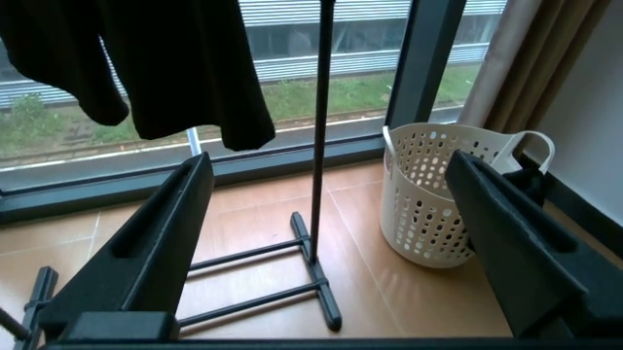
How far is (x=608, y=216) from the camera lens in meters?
1.130

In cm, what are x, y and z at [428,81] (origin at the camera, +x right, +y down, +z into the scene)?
(45.1, -35.8, 119.2)

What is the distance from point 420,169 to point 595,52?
70.4 cm

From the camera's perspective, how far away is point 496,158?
1.007m

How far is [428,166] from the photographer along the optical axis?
116.8 cm

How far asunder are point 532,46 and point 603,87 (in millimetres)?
311

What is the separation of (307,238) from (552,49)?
3.340 ft

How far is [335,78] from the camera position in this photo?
1.286 m

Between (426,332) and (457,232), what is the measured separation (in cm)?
29.9

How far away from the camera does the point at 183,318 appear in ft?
2.956

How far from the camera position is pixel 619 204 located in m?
1.093

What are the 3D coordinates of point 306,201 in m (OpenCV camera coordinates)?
(-0.012, 0.103, 1.266)

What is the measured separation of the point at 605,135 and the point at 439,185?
1.891 feet

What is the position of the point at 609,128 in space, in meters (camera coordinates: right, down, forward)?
(1.033, -0.163, 1.080)

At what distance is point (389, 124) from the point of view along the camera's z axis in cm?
147.1

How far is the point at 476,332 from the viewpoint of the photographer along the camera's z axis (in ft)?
2.949

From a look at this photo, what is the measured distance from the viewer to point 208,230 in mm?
1145
